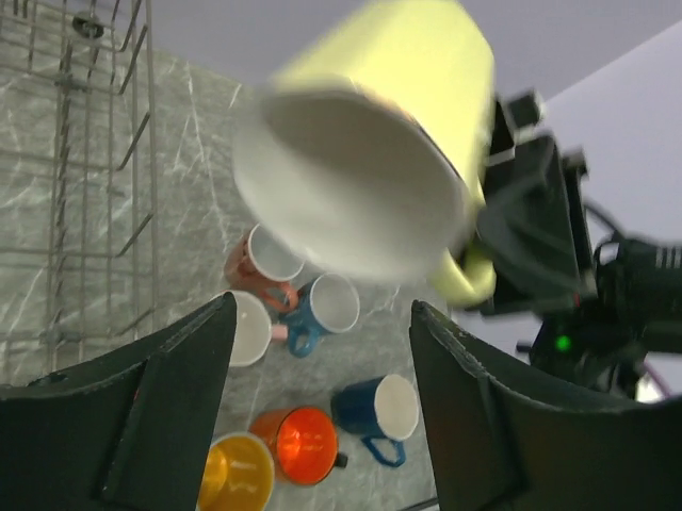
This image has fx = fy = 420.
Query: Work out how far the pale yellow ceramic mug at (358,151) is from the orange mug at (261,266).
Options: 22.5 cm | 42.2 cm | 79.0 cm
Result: 42.2 cm
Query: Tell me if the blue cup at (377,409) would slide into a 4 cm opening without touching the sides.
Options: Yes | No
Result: No
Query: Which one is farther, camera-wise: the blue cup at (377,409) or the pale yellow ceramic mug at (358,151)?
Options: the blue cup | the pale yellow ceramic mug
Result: the blue cup
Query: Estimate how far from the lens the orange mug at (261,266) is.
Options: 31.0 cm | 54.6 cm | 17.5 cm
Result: 54.6 cm
